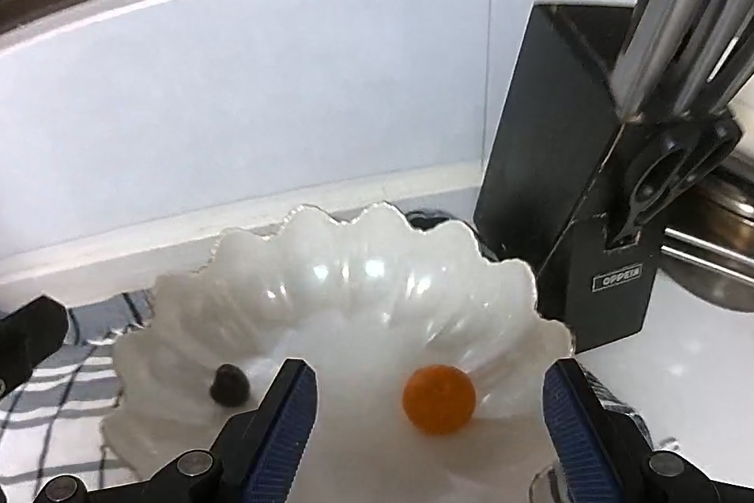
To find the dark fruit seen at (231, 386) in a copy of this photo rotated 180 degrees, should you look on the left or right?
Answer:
right
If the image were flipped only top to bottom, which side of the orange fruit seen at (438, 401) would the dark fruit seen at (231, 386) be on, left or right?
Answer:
left
